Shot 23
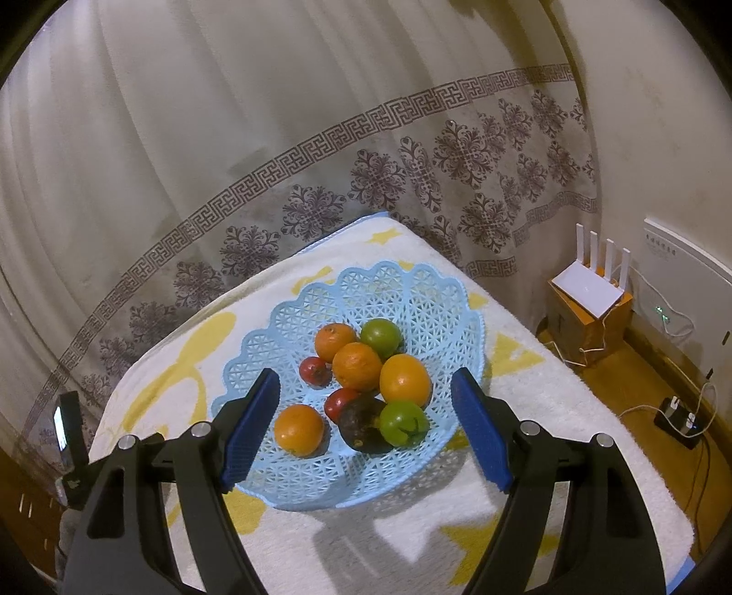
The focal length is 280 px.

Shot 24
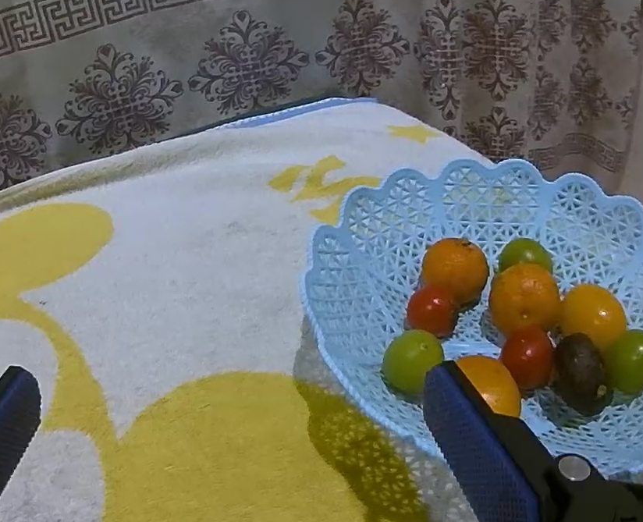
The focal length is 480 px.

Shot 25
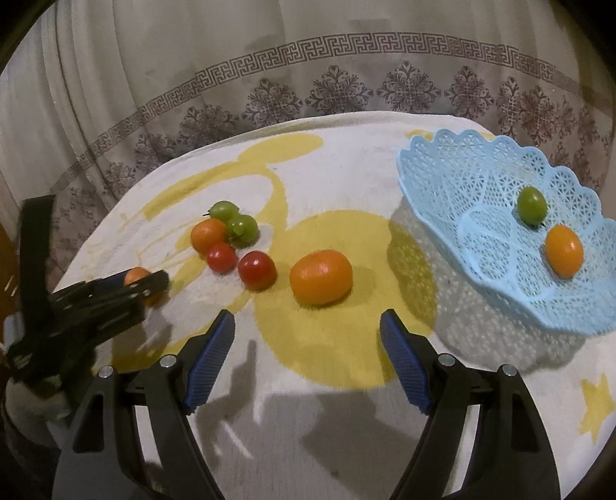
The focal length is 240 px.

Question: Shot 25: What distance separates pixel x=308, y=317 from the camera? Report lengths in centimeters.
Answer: 15.5 centimeters

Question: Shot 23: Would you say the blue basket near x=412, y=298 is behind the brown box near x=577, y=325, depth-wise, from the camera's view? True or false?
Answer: false

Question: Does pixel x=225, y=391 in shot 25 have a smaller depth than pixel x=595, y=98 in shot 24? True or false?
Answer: true

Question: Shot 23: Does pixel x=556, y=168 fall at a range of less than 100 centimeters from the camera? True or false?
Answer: true

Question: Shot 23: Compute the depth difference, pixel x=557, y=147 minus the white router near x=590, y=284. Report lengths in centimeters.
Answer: -9.3 centimeters

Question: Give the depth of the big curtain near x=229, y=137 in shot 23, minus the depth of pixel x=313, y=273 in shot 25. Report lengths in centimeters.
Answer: 28.0 centimeters

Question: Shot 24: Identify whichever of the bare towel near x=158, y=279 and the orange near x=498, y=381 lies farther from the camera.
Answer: the bare towel

